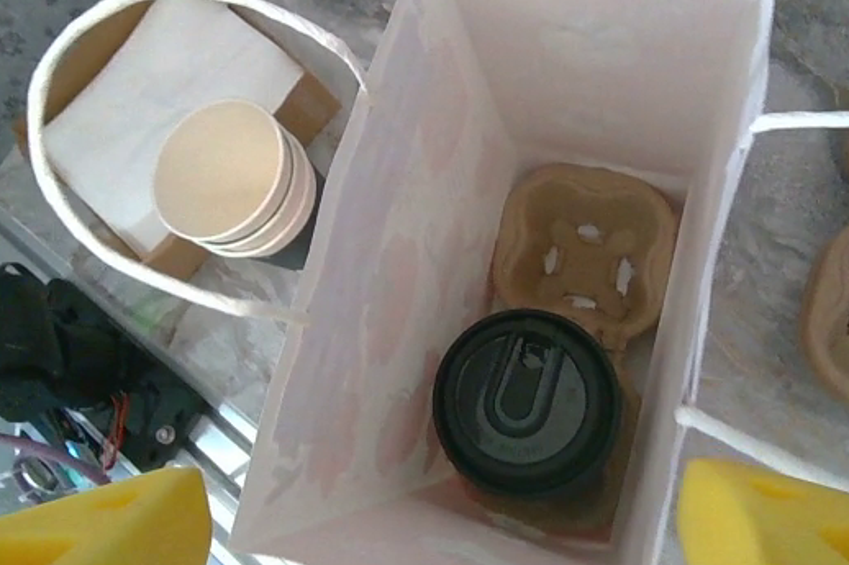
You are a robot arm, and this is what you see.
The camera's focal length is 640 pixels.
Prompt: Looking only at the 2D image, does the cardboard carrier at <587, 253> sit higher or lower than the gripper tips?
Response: higher

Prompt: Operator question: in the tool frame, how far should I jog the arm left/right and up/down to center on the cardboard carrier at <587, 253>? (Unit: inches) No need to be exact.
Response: right 4 in, down 4 in

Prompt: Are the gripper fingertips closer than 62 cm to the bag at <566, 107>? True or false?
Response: true

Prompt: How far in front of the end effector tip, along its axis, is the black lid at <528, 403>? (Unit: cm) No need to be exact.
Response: roughly 16 cm

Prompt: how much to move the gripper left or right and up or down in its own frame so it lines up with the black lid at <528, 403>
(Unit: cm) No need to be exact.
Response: right 4 cm, down 11 cm

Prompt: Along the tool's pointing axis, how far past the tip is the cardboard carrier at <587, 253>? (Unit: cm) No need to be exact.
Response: roughly 32 cm

